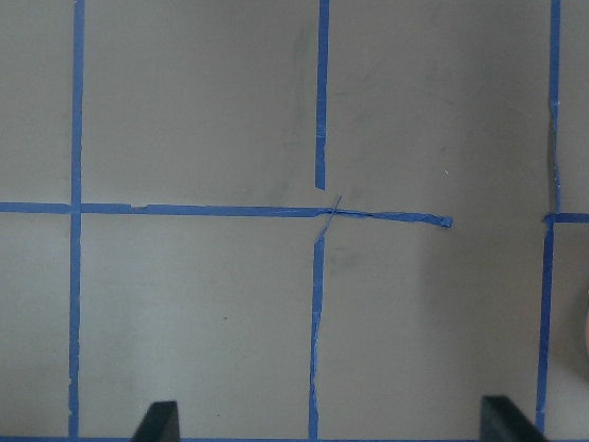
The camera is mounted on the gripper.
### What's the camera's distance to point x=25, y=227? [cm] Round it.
That's 49cm.

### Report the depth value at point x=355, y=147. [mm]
Roughly 507mm from the viewpoint.

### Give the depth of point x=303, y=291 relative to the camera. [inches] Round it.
That's 20in.

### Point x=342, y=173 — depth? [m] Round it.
0.51m.

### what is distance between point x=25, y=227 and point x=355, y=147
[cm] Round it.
The distance is about 34cm.

